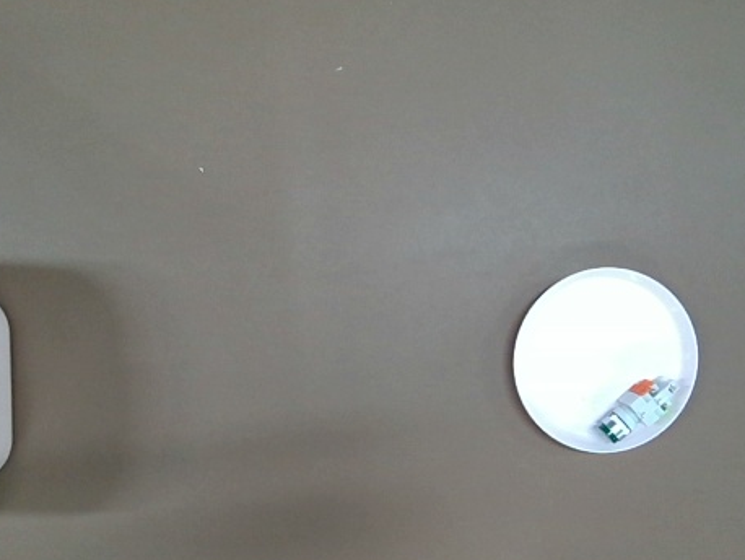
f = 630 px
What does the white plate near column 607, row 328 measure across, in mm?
183
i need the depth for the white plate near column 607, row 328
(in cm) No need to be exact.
63
